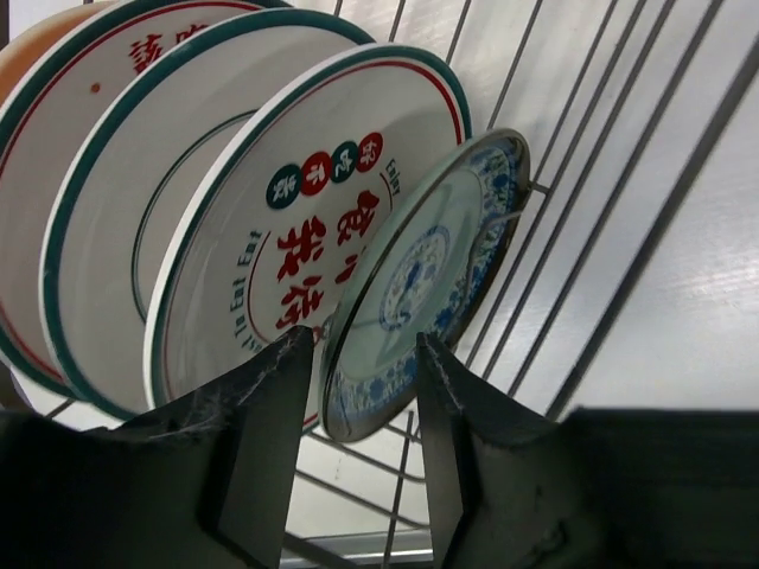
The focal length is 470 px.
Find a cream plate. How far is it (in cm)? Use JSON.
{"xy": [278, 224], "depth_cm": 15.6}
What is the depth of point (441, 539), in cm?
8.6
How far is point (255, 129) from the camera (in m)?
0.13
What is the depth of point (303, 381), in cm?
13.7
